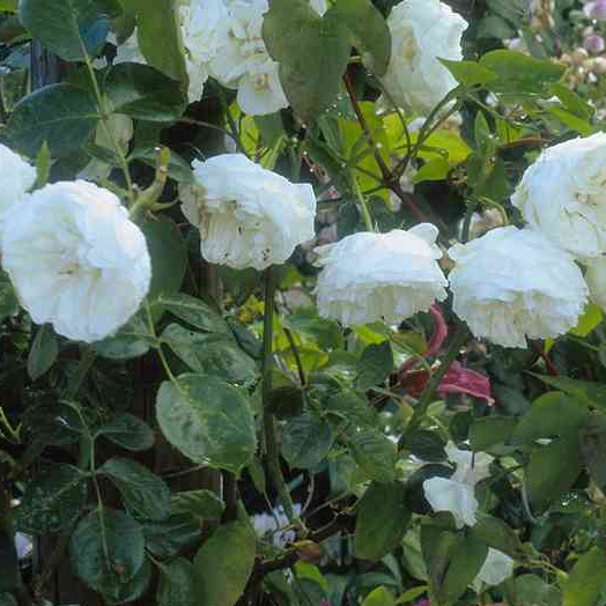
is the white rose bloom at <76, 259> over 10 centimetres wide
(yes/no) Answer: no
